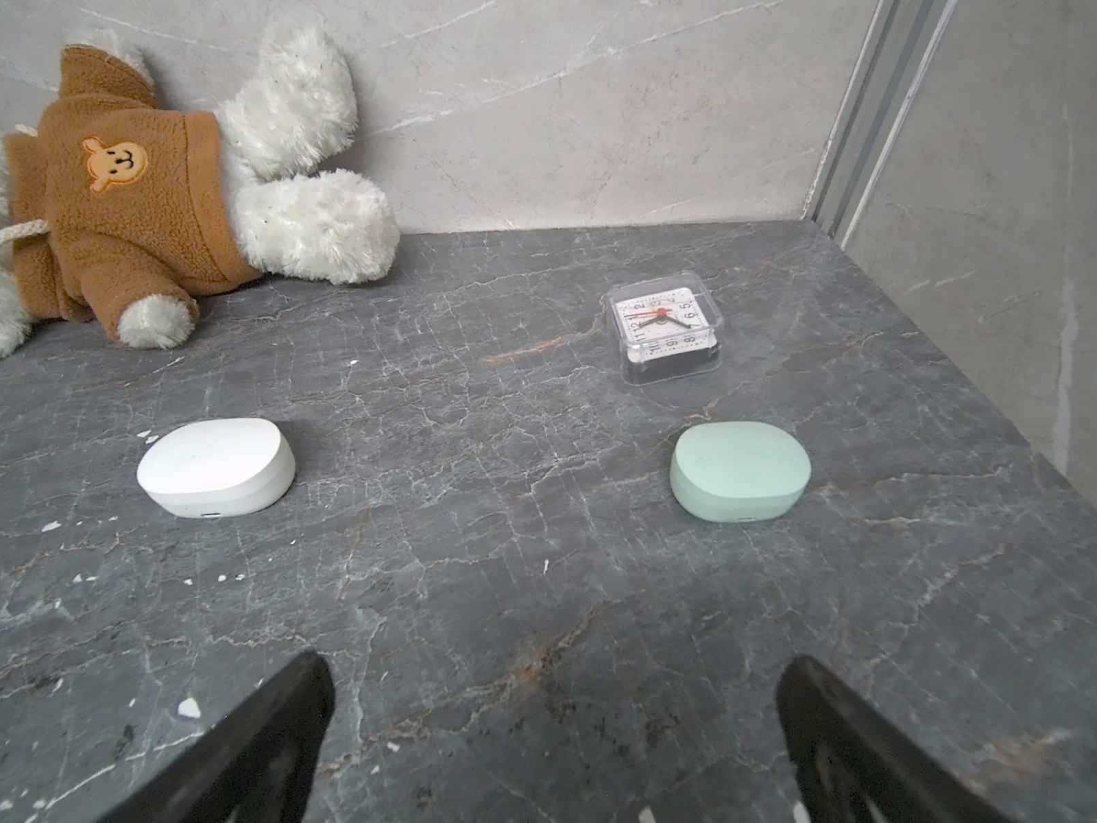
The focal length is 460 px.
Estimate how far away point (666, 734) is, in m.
0.157
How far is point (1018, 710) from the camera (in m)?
0.162
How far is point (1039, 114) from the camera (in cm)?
28.4
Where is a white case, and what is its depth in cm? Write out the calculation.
Location: (216, 467)
Opposite edges: (212, 420), (219, 516)
Apparent span = √((219 − 212)² + (516 − 420)²) = 96 px
Real span ≈ 4.4 cm
Depth = focal length × real span / apparent span = 460 × 4.4 / 96 = 21.1 cm
